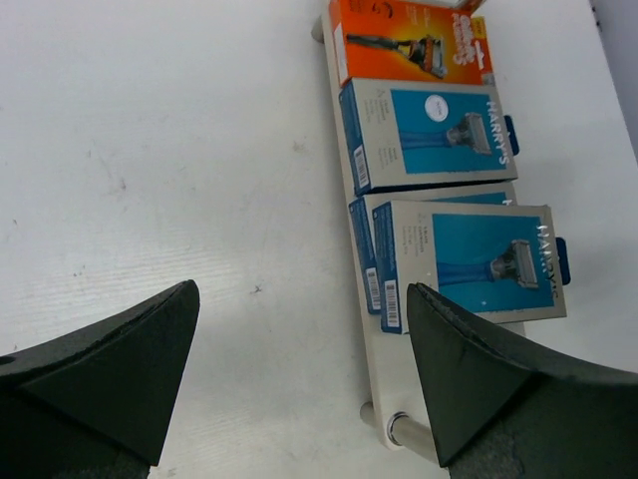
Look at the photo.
Hey, is the orange pack at (x=389, y=39) within 8 inches of your fingertips right now?
no
What is the fingertip distance to the shelf leg at (x=406, y=433)? (in inches) Tell me briefly.
Right now, the shelf leg at (x=406, y=433) is 10.6 inches from the gripper tips.
